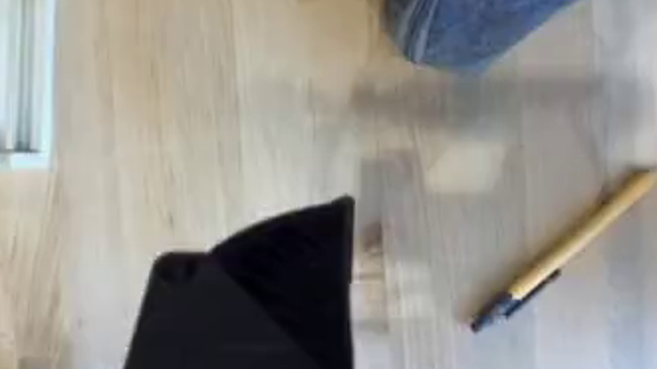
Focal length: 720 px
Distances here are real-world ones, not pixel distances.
The straight-line distance between point (648, 92) and point (463, 266) is 15 centimetres.
The straight-line distance between point (374, 330) and point (161, 8) is 26 centimetres.
The straight-line distance between point (534, 10) and point (421, 185) is 13 centimetres.
